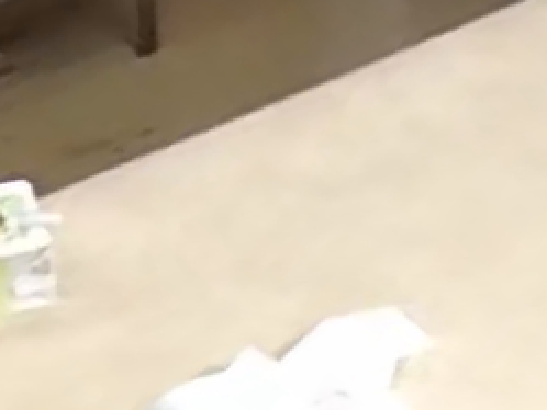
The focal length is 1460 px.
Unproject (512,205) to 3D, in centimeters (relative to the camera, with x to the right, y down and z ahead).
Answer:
(12.7, 0.0, 76.5)

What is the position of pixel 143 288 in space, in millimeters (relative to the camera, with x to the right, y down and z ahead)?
(-61, 40, 707)

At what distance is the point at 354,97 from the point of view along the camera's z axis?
32.89 inches

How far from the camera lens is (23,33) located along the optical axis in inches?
88.12

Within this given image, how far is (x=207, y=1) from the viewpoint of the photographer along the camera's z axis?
2.320 m

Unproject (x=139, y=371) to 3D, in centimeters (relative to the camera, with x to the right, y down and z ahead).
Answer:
(-6.0, 7.5, 66.9)

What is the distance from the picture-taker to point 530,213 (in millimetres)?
762

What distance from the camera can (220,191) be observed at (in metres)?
0.768

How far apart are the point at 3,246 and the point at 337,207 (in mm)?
175

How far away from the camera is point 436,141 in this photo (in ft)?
2.651

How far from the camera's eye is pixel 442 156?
2.616 ft

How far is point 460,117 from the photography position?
82.9 cm

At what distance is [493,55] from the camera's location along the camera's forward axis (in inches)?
35.20

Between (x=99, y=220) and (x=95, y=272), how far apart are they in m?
0.043
